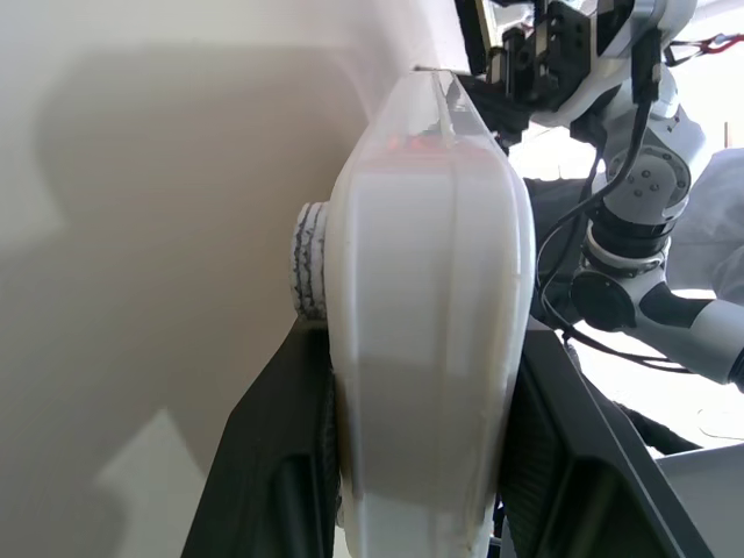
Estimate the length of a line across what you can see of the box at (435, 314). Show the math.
Actual size ≈ 2.7 cm
Opposite edges: (328, 314), (528, 314)
Size in pixels = 528 - 328 = 200 px
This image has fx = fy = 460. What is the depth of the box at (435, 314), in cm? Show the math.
Distance = focal length · actual size / size in pixels = 460 · 2.7 / 200 = 6.2 cm
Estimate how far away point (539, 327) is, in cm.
7.6
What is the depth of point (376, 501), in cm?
7.2
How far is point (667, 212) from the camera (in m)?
0.295
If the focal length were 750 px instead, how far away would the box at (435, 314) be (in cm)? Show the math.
Distance = focal length · actual size / size in pixels = 750 · 2.7 / 200 = 10.1 cm
